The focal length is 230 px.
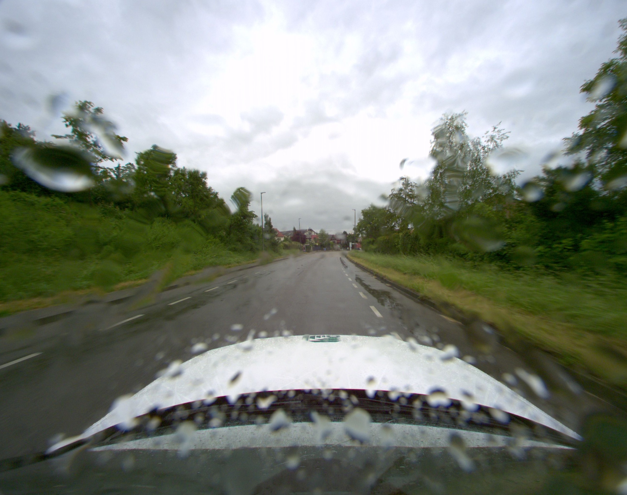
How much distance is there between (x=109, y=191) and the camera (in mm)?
20858

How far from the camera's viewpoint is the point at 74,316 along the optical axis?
544cm

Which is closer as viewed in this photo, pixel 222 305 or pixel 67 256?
pixel 222 305

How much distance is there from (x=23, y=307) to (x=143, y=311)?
2.75m

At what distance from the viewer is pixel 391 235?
28626 millimetres

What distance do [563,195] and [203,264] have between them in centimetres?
1726

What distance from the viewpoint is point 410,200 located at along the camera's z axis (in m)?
34.2

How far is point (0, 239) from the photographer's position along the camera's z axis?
26.3 feet

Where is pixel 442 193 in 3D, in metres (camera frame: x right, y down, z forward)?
(8.81, -3.64, 16.54)

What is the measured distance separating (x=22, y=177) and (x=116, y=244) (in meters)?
11.0

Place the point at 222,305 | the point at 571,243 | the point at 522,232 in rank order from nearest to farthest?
1. the point at 222,305
2. the point at 571,243
3. the point at 522,232

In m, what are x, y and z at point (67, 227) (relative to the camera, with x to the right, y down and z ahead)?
(-12.69, -0.96, 11.91)

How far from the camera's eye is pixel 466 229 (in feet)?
46.8

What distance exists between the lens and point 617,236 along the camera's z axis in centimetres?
602

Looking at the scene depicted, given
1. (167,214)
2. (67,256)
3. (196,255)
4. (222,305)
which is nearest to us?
(222,305)

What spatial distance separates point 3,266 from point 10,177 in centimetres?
1349

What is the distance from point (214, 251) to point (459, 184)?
18.5 metres

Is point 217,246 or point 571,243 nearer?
point 571,243

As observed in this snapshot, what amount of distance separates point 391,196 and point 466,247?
2367cm

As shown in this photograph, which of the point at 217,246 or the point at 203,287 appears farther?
the point at 217,246

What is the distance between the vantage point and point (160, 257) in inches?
527

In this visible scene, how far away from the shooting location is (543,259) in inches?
299

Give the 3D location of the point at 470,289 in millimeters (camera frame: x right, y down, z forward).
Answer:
(3928, 1093, 6027)
